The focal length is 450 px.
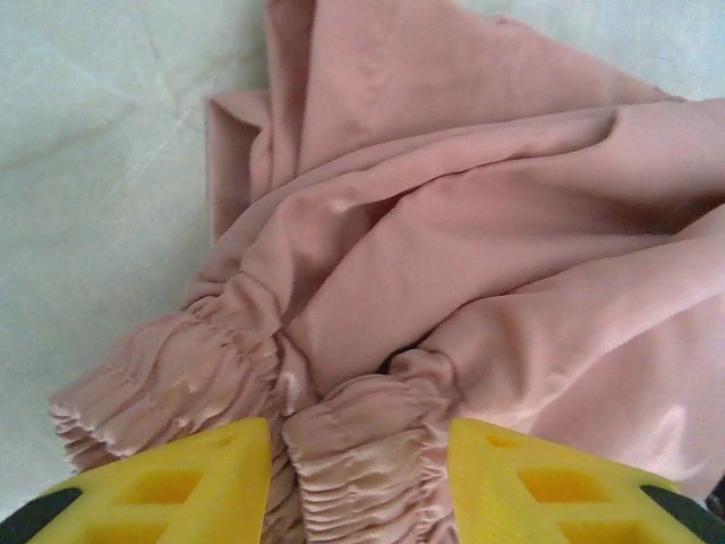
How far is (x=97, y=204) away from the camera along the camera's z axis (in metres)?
0.099

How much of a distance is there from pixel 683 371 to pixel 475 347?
0.252 ft

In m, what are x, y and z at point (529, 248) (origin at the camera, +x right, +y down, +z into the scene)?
(0.048, -0.007, 0.122)

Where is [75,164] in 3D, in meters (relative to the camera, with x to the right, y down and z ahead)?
(-0.061, -0.024, 0.096)

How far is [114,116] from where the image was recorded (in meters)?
0.098

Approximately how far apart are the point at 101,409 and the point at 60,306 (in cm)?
2.6

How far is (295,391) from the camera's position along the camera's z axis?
106 mm

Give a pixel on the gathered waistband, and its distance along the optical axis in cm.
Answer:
(170,374), 9.5 cm

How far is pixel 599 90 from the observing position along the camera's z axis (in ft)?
0.495

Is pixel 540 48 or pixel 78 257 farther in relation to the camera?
pixel 540 48

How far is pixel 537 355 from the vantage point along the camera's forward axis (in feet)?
0.351

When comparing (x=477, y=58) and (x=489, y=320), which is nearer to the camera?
(x=489, y=320)

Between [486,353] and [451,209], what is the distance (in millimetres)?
39

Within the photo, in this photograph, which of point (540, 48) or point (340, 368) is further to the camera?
point (540, 48)

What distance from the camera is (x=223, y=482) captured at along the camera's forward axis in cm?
6.5

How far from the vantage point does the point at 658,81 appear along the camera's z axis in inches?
8.62

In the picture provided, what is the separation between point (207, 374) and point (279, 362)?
0.055 ft

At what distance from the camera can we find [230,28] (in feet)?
0.352
